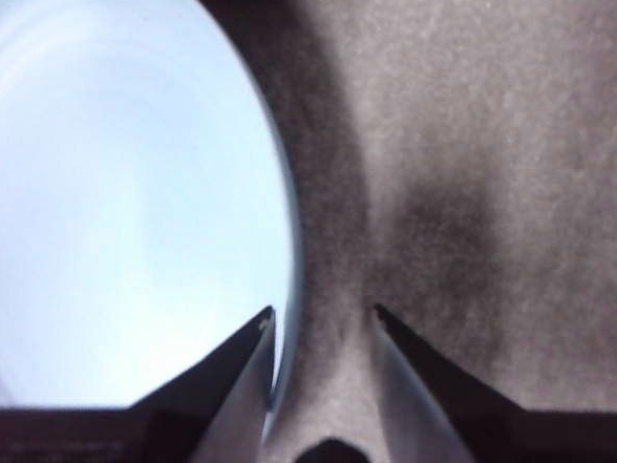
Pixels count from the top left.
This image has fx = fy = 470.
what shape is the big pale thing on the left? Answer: round, partly cut off
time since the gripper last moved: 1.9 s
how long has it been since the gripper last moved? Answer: 1.9 s
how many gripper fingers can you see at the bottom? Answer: two
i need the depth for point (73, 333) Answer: 7.5 inches.
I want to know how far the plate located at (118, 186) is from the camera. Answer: 7.1 inches.
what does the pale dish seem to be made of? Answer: plastic or ceramic, hard to tell
